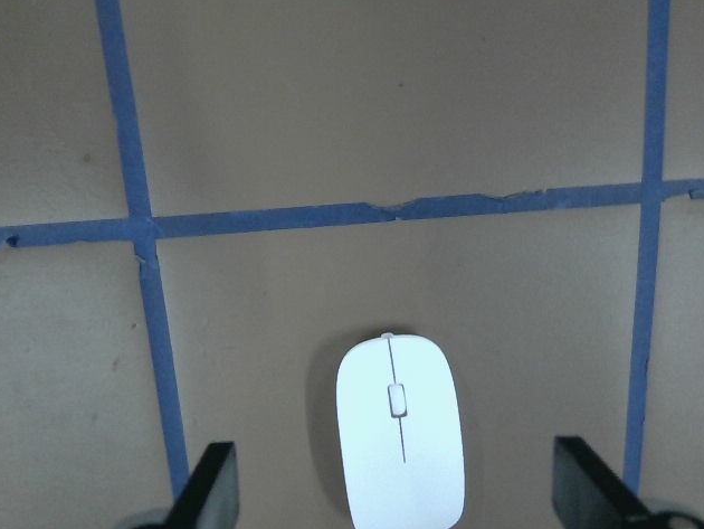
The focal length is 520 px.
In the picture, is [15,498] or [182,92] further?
[15,498]

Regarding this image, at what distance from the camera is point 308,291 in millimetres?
249

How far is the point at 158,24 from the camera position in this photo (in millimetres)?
218

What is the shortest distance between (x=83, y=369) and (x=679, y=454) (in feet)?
1.035

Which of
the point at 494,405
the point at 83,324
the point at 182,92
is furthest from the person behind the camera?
the point at 494,405

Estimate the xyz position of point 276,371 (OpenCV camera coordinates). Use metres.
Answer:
(-0.037, 0.053, 0.257)

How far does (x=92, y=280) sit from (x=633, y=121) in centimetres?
26.1

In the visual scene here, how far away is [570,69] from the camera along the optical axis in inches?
9.18

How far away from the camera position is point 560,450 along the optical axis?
5.50 inches

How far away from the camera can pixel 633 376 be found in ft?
0.887

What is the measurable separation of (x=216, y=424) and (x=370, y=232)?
12.4 cm

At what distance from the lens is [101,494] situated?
10.48 inches

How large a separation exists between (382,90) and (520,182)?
77 millimetres

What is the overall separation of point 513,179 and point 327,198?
8.7 cm

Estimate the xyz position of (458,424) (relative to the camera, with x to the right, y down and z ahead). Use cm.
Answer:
(5.0, 7.5, 24.3)

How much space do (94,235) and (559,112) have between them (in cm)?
21.9

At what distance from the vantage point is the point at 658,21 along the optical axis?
231 mm

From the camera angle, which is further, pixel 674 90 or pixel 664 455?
pixel 664 455

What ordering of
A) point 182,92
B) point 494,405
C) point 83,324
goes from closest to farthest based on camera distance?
point 182,92, point 83,324, point 494,405

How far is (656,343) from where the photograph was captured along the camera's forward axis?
267 mm

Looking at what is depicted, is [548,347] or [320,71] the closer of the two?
[320,71]

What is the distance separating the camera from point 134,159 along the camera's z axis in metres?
0.230

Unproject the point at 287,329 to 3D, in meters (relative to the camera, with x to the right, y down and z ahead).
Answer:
(-0.031, 0.031, 0.252)
